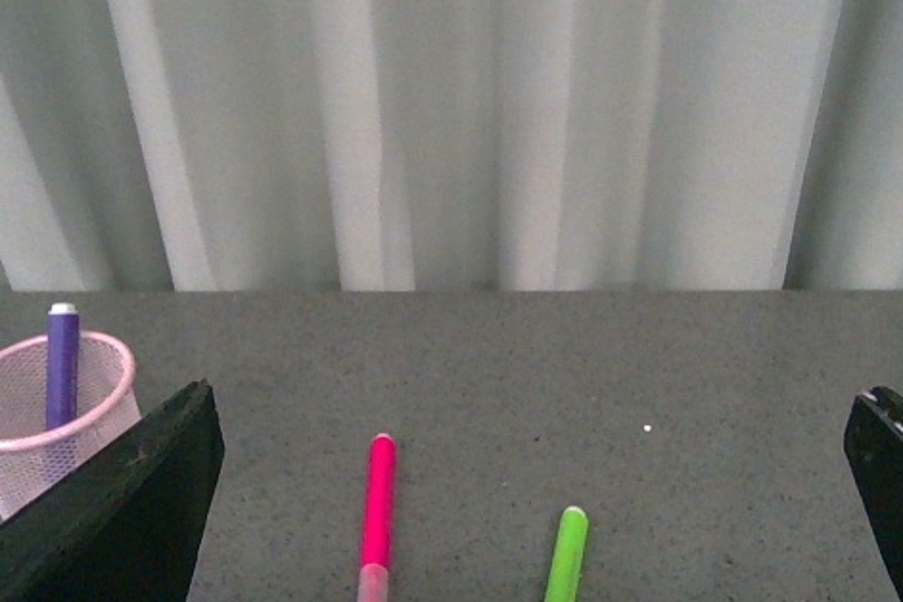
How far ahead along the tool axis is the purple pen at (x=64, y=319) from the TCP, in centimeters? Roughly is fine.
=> That'd be 27 centimeters.
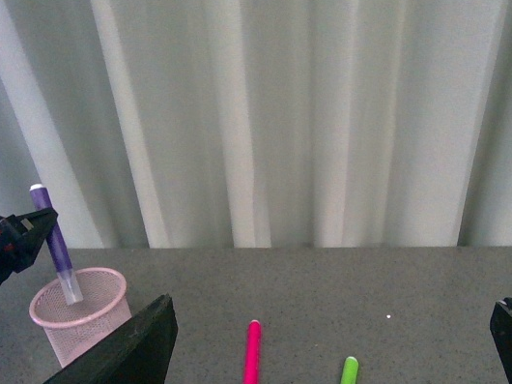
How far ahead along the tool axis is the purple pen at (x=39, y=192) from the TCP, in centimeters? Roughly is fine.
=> That'd be 26 centimeters.
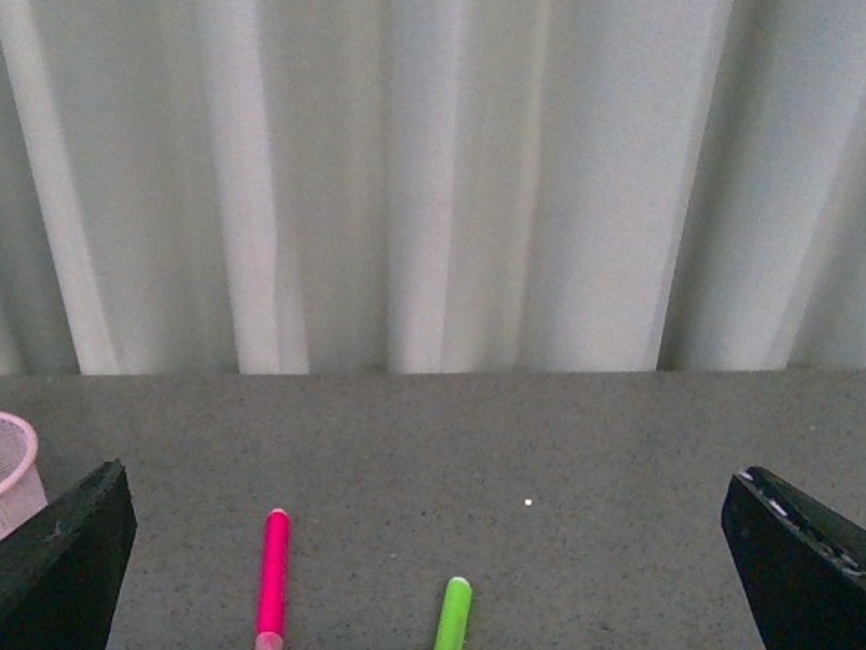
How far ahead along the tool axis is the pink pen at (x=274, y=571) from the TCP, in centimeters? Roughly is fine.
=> That'd be 23 centimeters.
